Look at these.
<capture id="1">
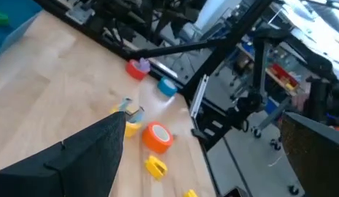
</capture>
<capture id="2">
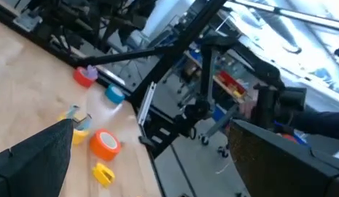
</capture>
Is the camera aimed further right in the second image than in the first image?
yes
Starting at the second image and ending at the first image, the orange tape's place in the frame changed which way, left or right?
right
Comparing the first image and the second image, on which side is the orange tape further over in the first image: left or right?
right
